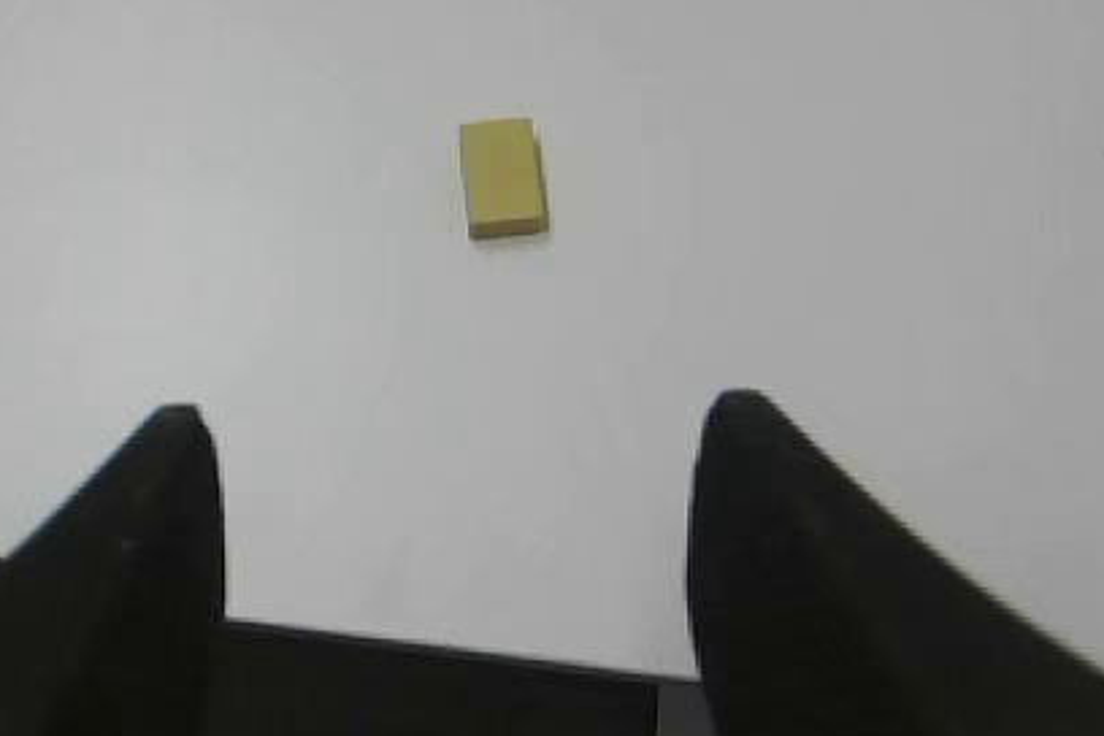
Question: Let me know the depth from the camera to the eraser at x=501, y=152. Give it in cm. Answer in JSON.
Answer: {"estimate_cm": 37}

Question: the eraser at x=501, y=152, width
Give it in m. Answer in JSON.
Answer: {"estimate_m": 0.02}

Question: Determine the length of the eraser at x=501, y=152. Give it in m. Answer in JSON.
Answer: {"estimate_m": 0.03}

